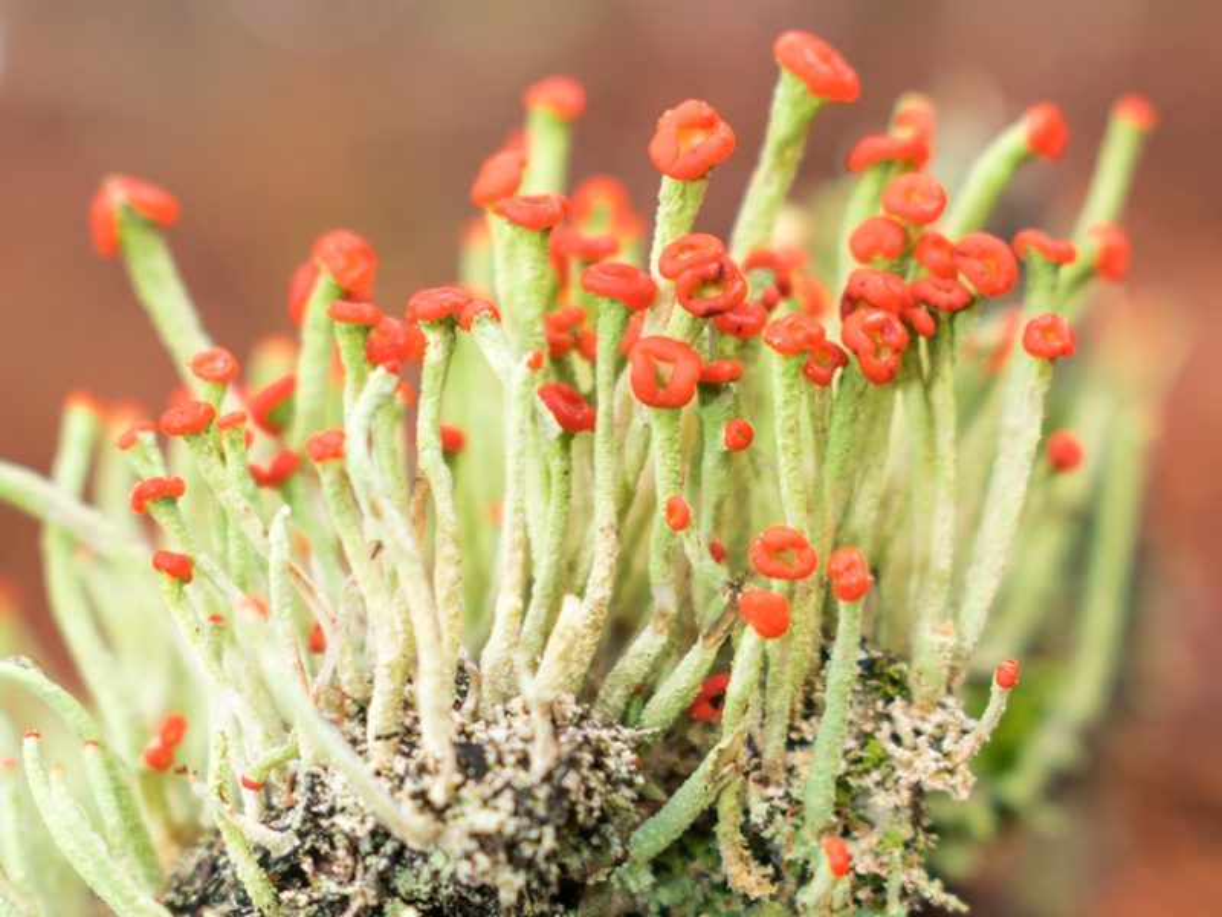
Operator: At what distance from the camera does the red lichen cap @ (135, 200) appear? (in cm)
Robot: About 8.8 cm.
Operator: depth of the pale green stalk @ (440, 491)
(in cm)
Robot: About 7.4 cm.
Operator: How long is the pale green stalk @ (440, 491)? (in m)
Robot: About 0.014 m.
